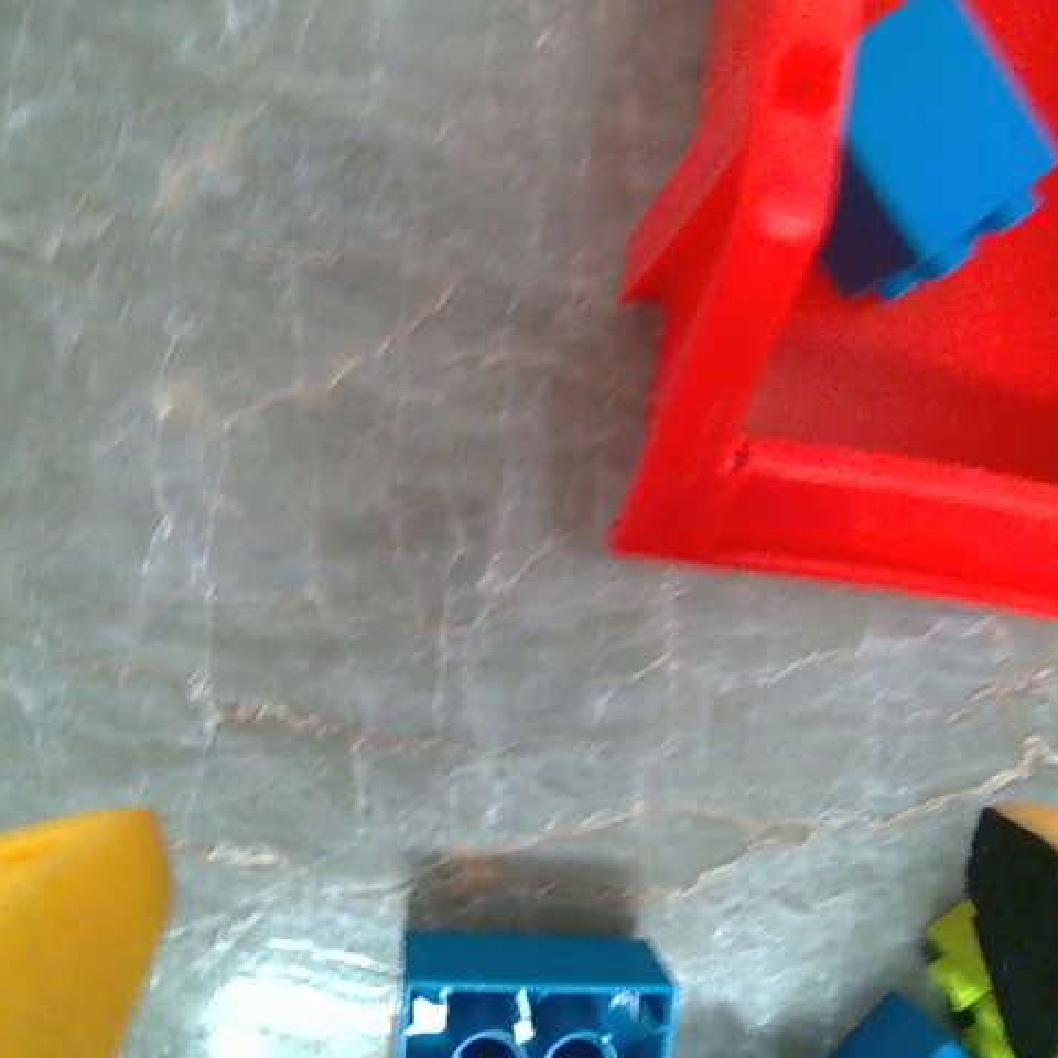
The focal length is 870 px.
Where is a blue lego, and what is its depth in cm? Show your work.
Position in the image: (483, 992)
Endpoints: (402, 995), (675, 995)
Span in pixels = 675 - 402 = 273 px
Real span ~ 4.7 cm
Depth = focal length * real span / span in pixels = 870 * 4.7 / 273 = 15.0 cm
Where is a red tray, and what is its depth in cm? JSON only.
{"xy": [1023, 435], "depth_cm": 18.5}
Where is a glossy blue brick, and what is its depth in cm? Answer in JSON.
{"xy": [891, 1023], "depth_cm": 17.5}
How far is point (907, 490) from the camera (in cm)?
13.5
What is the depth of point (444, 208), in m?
0.17
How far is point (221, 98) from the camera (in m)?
0.16
